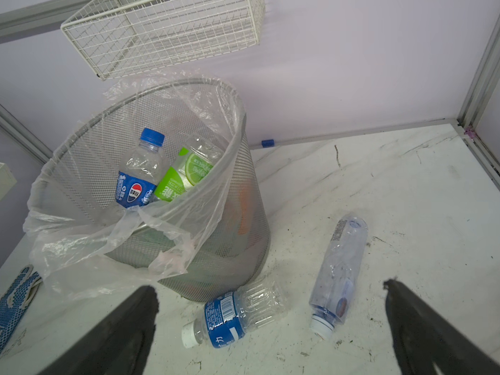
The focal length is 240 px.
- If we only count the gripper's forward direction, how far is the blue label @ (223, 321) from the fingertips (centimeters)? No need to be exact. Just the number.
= 15
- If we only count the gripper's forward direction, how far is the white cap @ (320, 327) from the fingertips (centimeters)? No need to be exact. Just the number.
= 14
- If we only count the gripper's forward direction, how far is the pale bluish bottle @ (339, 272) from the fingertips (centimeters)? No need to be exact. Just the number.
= 20
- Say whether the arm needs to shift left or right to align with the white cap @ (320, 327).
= right
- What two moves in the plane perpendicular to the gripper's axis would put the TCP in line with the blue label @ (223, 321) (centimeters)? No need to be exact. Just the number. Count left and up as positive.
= 6, -27
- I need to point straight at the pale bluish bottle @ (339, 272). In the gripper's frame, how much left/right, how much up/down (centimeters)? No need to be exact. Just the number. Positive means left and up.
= -11, -23
